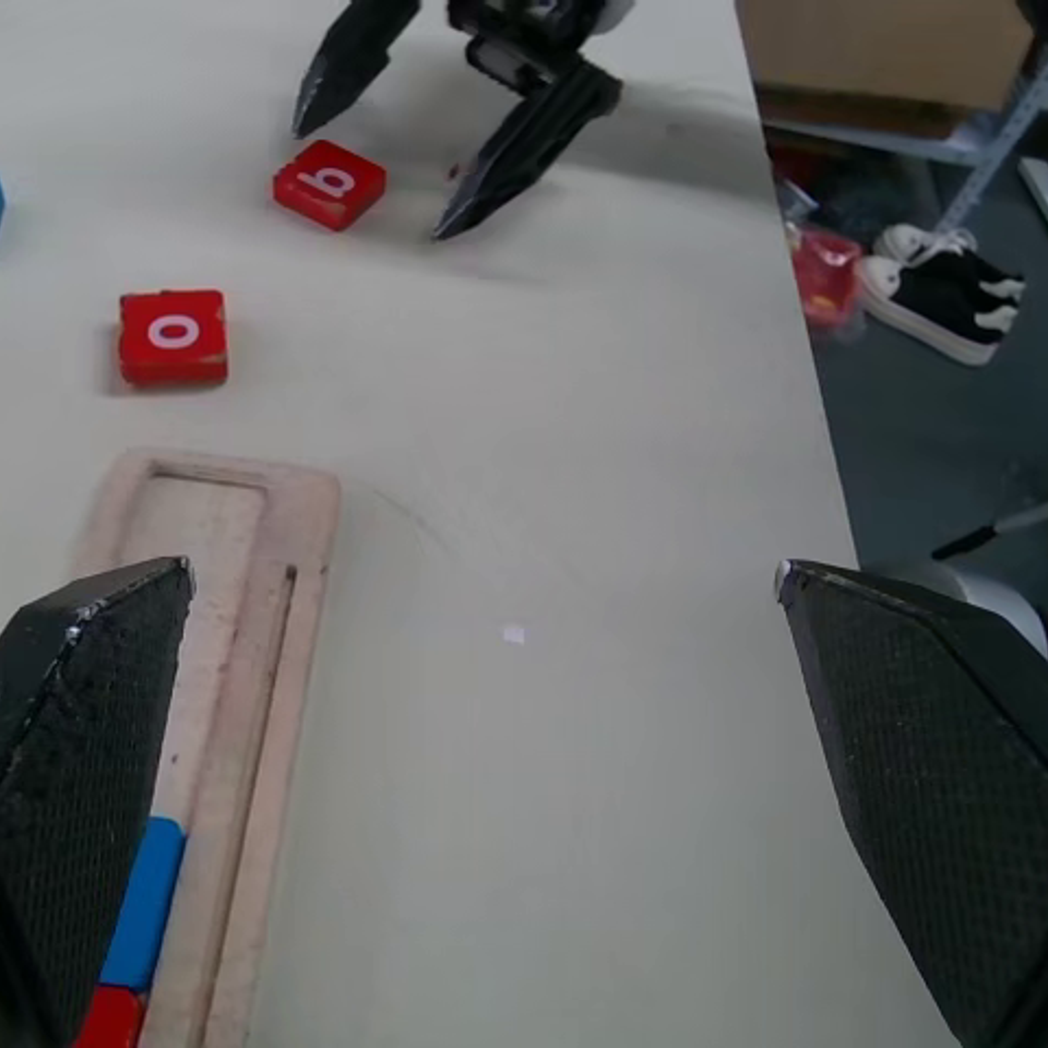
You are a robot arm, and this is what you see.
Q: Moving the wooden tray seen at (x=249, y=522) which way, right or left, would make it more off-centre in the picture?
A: left
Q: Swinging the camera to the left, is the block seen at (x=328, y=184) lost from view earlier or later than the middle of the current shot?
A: later
